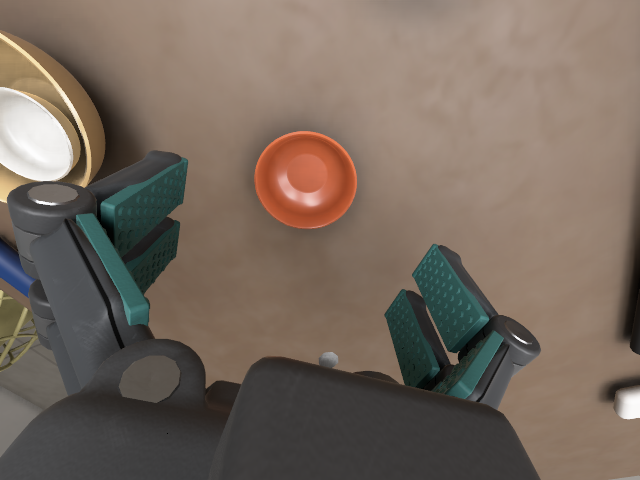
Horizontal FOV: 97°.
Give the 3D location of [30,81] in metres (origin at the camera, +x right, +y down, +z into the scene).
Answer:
(-0.213, -0.117, 0.209)

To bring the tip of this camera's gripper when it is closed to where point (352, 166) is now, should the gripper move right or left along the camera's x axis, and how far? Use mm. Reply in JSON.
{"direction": "right", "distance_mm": 33}

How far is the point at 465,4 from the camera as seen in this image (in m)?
0.19

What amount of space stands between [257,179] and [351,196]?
0.246ft

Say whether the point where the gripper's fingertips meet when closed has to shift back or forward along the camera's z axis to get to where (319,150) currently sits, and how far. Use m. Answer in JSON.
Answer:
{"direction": "forward", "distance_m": 0.096}

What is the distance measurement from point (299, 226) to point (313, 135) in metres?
0.07

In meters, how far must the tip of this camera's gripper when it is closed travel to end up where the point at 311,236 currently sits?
0.15

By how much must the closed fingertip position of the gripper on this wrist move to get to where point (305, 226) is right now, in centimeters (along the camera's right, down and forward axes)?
(-0.4, -1.6, 10.6)

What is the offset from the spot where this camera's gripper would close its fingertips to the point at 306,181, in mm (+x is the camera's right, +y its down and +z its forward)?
(-3, -56, 112)

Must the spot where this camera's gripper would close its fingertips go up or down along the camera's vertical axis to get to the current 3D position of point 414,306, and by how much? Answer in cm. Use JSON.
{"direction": "down", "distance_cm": 2.8}

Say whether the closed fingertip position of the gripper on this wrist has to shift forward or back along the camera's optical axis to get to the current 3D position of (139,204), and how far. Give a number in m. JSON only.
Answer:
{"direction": "back", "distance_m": 0.049}

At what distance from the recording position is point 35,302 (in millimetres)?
77

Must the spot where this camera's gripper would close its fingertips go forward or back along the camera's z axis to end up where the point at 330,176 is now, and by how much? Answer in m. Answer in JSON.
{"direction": "forward", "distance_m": 0.109}

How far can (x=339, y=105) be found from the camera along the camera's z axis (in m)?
0.22

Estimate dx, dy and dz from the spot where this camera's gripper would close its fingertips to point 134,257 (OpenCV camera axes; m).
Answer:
(-0.058, 0.002, -0.034)

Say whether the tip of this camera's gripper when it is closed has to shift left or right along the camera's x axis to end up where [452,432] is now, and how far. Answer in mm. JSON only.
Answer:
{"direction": "right", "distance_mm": 22}

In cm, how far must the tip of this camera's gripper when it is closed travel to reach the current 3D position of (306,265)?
17.1

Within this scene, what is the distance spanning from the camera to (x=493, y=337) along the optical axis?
0.09 m

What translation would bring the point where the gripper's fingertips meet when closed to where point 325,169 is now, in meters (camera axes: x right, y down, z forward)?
(0.013, -0.065, 0.106)

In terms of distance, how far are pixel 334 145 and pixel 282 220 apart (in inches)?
2.94
